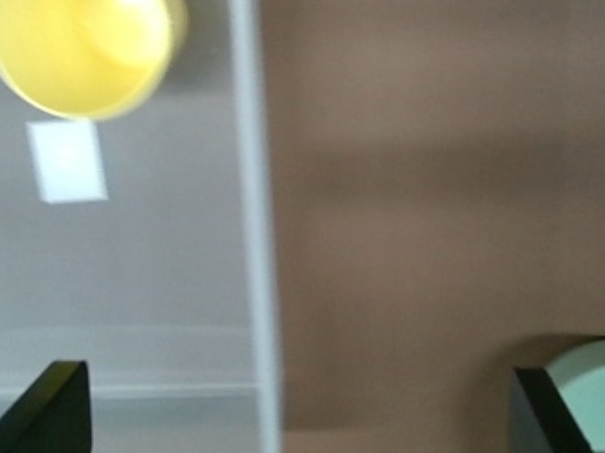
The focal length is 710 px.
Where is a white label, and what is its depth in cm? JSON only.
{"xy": [66, 147], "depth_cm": 39.2}
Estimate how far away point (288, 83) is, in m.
0.383
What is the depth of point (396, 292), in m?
0.410
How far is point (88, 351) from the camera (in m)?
0.419
